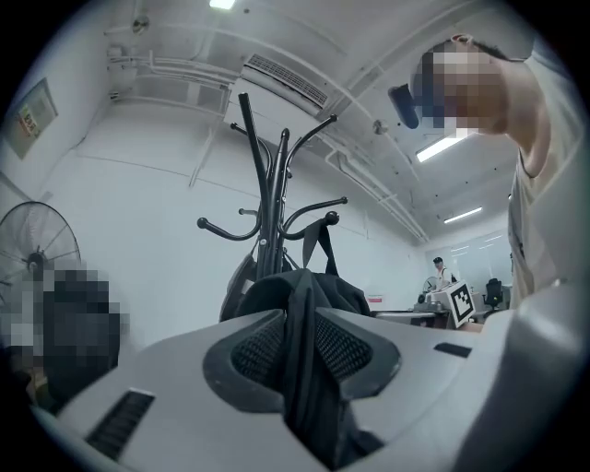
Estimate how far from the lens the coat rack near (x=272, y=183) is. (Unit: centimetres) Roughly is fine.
I'd say 29 centimetres.
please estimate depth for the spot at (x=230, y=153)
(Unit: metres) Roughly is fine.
Roughly 1.33 metres from the viewpoint.
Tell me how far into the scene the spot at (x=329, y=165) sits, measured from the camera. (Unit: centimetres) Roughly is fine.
Its depth is about 233 centimetres.
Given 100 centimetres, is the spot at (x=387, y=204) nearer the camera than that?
no
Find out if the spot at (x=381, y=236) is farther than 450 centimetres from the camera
no
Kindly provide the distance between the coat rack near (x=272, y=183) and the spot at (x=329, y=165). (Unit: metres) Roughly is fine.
About 2.45 metres.
